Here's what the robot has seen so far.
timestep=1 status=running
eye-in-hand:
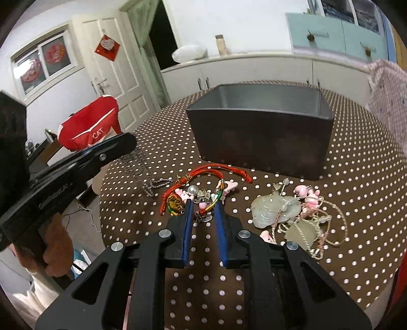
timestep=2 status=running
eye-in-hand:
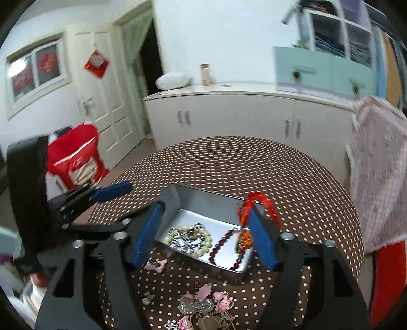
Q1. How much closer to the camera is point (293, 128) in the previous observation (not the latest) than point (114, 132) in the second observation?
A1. 169.0 cm

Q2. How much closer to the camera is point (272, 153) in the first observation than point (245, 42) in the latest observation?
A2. 82.4 cm

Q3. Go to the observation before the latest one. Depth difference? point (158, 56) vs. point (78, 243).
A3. 110.5 cm

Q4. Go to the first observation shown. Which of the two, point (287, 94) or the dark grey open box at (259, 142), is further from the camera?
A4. Point (287, 94)

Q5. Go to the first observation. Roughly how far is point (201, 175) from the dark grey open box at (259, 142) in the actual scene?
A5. 7.3 cm

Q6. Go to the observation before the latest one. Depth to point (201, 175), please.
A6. 17.3 cm

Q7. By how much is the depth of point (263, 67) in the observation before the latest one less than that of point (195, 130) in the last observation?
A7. 38.1 cm

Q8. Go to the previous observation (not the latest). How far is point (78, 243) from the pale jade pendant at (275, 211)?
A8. 144.7 cm

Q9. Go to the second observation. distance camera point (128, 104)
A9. 197.6 cm

